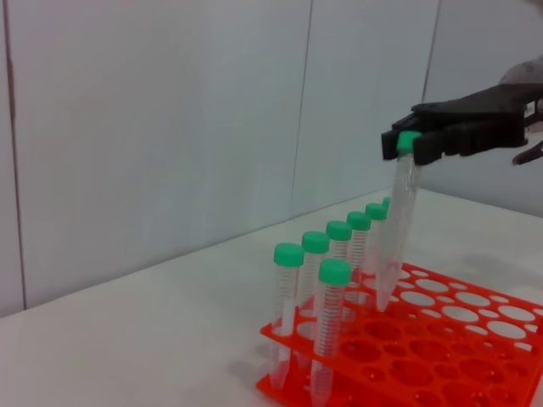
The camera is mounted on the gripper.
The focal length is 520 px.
Please determine how far apart the rack at 441,338 and pixel 383,312 are. A rough figure will do. Tell me briefly.
Straight-line distance, the rack at 441,338 to pixel 383,312: 5 cm.
Estimate the camera's range to the rack at 441,338. A rough figure will do. Answer in a sentence.
Measured from the camera, the rack at 441,338 is 38 cm away.
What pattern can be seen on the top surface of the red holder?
It has rows of round holes.
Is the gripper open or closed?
Closed around a tube
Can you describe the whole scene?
A black gripper holds a clear tube with a green cap above a red rack on a white surface. More green-capped tubes stand in the rack along its left side, and many of its holes are empty. Plain pale panels form the background.
